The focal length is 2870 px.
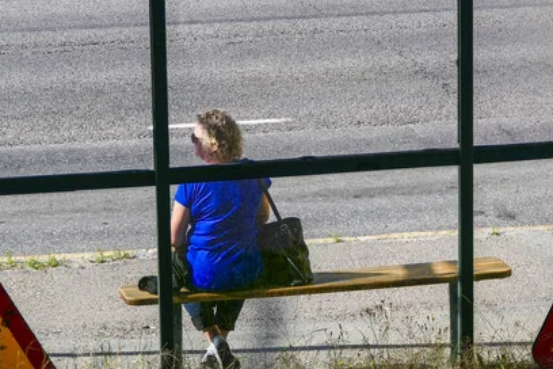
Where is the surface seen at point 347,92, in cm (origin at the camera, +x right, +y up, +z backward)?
(39, 50, -1573)

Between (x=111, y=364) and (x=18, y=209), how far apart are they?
598 cm

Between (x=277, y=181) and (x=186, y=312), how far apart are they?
229 inches

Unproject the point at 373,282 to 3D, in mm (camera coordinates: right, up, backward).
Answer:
(429, -435, -12683)

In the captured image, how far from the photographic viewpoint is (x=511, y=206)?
59.8ft

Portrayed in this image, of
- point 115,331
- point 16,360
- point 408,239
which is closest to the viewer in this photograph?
point 16,360

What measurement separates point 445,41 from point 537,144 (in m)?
2.03

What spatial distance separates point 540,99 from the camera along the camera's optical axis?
16417mm

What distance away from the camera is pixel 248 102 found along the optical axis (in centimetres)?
1440

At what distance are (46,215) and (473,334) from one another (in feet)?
18.9

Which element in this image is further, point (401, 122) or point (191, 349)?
point (401, 122)

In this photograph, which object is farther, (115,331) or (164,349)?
(115,331)

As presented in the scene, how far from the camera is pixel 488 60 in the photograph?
18.2 metres

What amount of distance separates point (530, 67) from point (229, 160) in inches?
92.6

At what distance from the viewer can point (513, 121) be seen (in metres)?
16.3

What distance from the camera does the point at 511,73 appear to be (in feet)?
49.3

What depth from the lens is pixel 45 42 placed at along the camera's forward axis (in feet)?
51.9

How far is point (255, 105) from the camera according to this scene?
15.0 m

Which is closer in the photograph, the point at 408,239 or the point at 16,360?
the point at 16,360

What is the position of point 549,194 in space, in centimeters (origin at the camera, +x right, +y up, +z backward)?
(177, -7, -1857)

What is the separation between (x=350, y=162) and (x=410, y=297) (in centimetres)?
301

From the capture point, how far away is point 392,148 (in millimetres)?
16867

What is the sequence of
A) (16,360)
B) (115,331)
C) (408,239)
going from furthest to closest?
(408,239)
(115,331)
(16,360)
